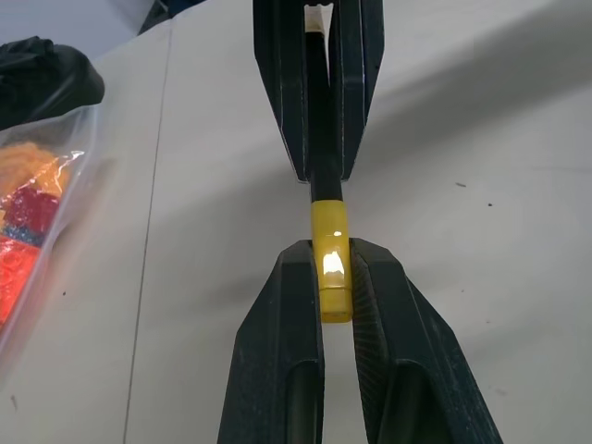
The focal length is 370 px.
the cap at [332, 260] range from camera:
0.093 m
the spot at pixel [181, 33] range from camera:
0.486 m
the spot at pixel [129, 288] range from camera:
0.265 m
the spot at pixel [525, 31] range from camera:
0.246 m
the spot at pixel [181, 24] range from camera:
0.503 m
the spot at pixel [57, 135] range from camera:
0.358 m
